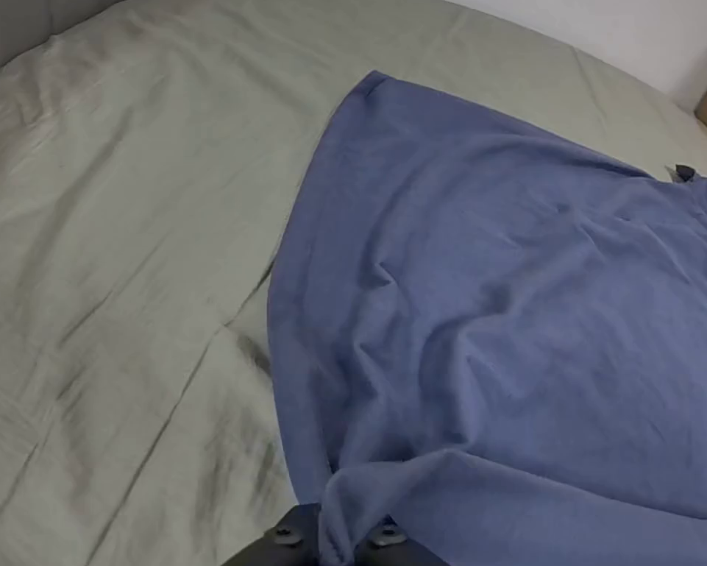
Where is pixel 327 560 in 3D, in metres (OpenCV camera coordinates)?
(-0.005, 0.061, 0.078)

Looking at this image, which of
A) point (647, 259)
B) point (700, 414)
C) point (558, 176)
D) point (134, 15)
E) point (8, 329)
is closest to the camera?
point (8, 329)

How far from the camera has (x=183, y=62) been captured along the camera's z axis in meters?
0.407

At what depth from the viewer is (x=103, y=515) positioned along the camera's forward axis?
137mm

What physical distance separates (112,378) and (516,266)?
0.825 feet

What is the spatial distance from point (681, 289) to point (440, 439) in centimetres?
28.8

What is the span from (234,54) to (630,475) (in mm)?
539

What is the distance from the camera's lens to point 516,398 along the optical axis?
20.3 cm

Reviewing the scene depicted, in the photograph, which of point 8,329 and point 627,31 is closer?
point 8,329

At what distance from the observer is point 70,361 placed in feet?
0.589

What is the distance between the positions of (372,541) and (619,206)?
394mm

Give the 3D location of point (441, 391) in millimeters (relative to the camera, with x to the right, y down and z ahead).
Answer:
(44, 52, 197)

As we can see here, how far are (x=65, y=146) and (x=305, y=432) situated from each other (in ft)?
1.023

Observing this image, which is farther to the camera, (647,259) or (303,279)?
(647,259)

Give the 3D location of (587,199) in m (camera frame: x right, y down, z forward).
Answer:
(0.215, -0.081, 0.345)

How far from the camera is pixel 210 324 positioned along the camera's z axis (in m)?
0.208

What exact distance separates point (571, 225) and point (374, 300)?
0.638 ft

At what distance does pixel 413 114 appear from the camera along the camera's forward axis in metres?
0.363

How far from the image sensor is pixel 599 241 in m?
0.307

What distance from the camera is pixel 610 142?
48.8 centimetres

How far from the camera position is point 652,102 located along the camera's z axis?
2.498 ft

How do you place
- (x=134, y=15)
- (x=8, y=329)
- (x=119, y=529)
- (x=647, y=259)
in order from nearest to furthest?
1. (x=119, y=529)
2. (x=8, y=329)
3. (x=647, y=259)
4. (x=134, y=15)

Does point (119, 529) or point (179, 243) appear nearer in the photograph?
point (119, 529)
